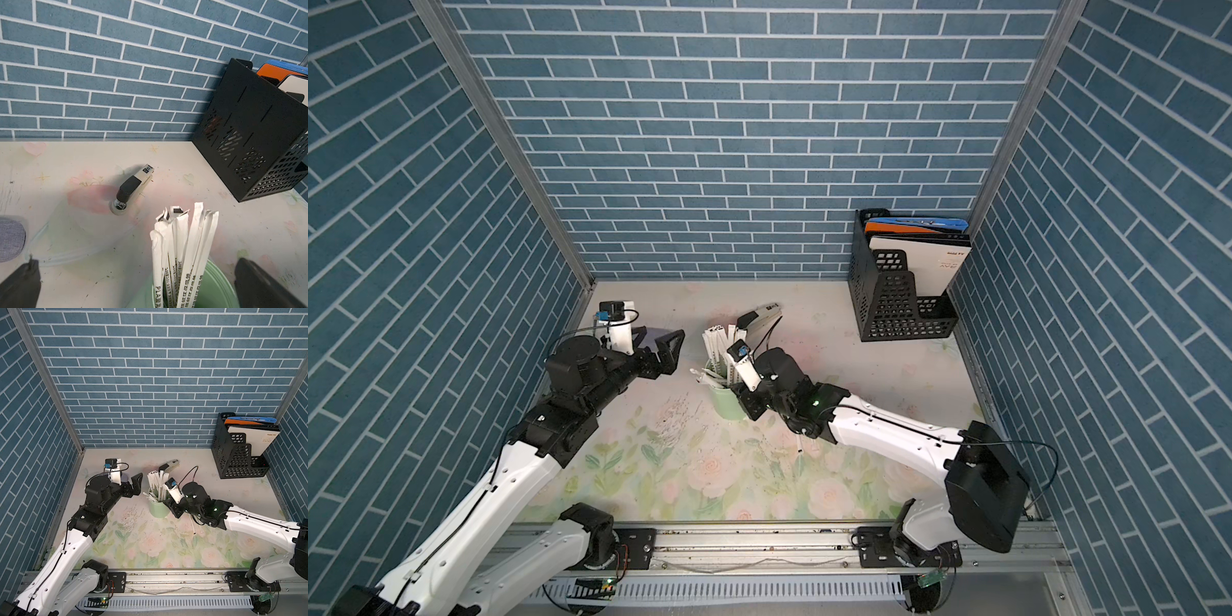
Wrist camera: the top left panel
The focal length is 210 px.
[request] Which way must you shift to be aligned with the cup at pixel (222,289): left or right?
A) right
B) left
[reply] A
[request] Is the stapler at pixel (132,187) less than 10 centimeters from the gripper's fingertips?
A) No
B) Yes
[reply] A
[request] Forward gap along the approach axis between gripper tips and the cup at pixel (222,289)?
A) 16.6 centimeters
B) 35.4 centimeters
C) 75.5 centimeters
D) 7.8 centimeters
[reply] D
